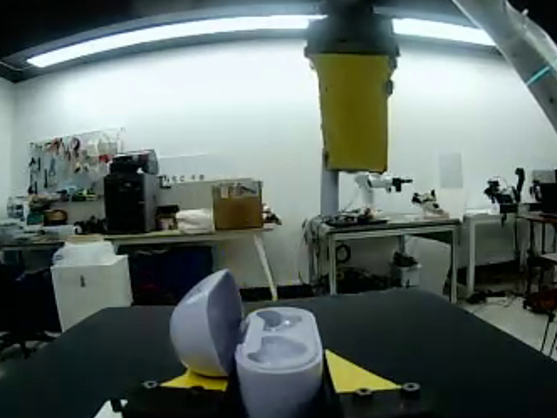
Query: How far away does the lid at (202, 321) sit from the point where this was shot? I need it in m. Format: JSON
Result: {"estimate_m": 0.09}
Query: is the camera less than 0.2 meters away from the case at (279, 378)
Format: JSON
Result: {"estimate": true}
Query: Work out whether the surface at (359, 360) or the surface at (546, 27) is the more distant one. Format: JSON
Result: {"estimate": "surface at (546, 27)"}
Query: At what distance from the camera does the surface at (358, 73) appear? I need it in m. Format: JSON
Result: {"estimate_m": 0.10}
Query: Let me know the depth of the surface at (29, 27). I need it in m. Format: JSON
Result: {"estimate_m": 2.57}
